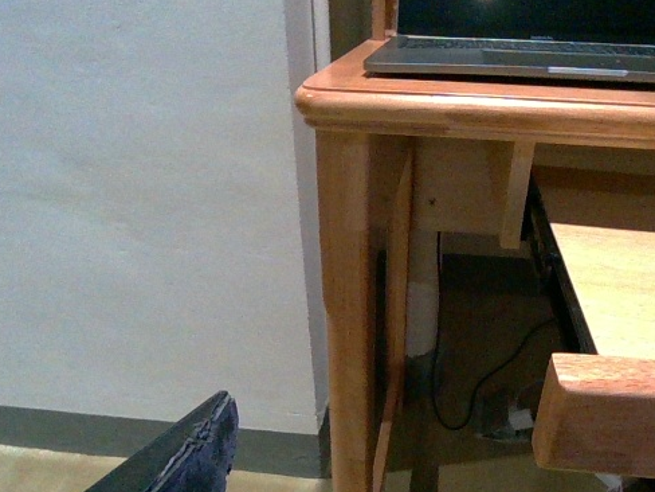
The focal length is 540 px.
The lateral correction needed for the desk leg at (345, 378) is to the left.
The axial distance from the jaws to the desk leg at (345, 378) is 11.5 in.
